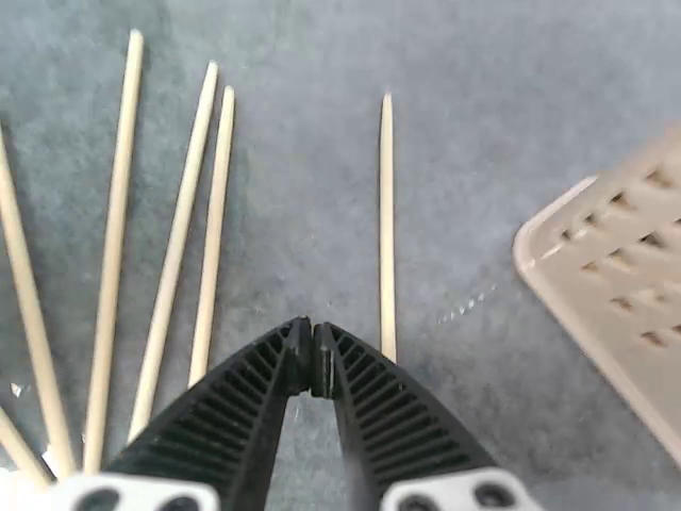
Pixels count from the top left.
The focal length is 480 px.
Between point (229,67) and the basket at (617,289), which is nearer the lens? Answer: The basket at (617,289) is nearer the lens.
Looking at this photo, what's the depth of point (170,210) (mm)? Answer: Roughly 202 millimetres from the viewpoint.
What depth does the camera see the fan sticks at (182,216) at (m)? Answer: 0.200 metres.
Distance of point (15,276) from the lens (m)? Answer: The depth is 0.181 metres.
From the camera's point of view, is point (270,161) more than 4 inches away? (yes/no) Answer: yes
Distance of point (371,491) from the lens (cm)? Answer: 7.8 centimetres from the camera.
